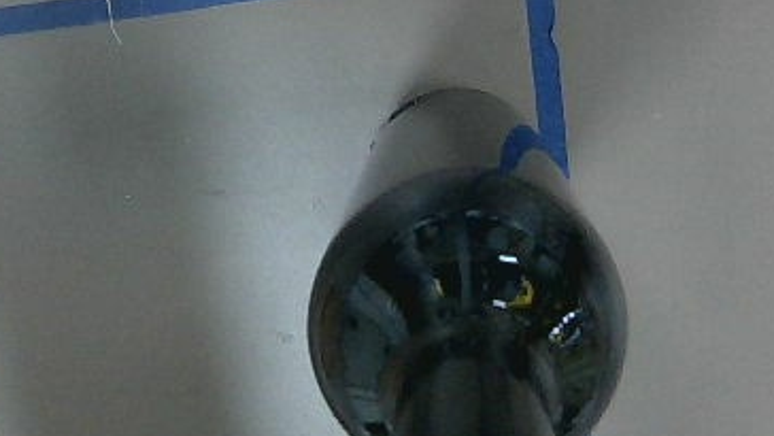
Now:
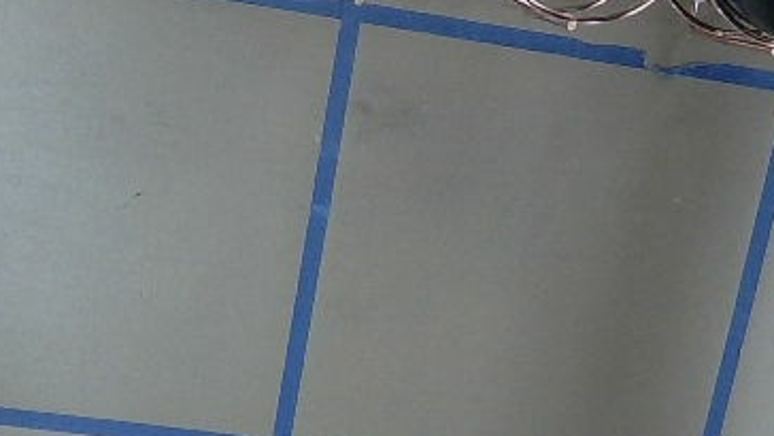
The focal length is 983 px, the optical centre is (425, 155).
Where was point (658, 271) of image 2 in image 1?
out of view
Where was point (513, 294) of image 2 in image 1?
out of view
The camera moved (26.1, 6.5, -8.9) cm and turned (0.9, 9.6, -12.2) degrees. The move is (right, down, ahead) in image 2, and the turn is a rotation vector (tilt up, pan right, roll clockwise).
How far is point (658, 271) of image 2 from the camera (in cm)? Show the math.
Match in image 1: out of view, so can't triangulate
Depth by eye ≈ 53.0 cm
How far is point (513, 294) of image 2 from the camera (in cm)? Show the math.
Match in image 1: out of view, so can't triangulate
Depth by eye ≈ 52.6 cm
